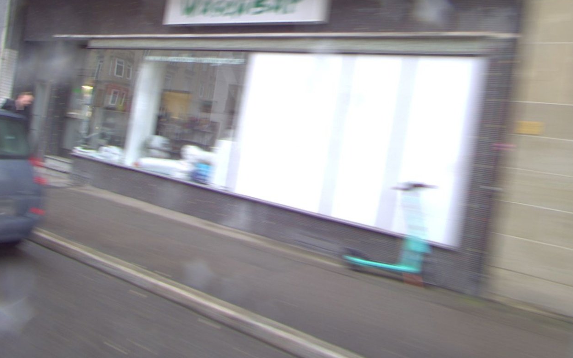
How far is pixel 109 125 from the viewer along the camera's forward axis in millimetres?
12396

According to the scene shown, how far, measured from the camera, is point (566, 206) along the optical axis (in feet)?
17.0

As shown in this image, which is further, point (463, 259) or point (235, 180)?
point (235, 180)

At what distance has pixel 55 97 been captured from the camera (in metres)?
11.0

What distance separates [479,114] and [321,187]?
7.71 ft

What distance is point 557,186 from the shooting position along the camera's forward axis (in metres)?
5.23

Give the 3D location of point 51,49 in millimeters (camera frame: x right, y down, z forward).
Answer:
(-6480, -3429, 12109)

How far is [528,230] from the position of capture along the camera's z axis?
5.36 meters

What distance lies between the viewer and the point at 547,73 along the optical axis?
17.4ft

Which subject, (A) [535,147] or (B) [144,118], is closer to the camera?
(A) [535,147]

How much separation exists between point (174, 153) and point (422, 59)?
7084mm

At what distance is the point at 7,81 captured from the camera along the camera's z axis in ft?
39.5

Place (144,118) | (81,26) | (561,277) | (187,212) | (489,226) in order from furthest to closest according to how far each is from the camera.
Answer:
(81,26), (144,118), (187,212), (489,226), (561,277)

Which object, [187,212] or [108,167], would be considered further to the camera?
[108,167]

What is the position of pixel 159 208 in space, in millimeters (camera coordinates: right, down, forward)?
(-2399, 526, 8478)

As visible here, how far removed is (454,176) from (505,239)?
92cm

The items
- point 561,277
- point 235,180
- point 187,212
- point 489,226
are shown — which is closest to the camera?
point 561,277

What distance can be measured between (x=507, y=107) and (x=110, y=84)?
1019cm

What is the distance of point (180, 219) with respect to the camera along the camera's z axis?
7.82 meters

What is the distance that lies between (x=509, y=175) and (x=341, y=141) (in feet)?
7.32

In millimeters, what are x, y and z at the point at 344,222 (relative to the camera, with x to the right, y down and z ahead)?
(819, 595, 6504)

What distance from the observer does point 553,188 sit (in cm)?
524

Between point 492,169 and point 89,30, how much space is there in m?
9.23
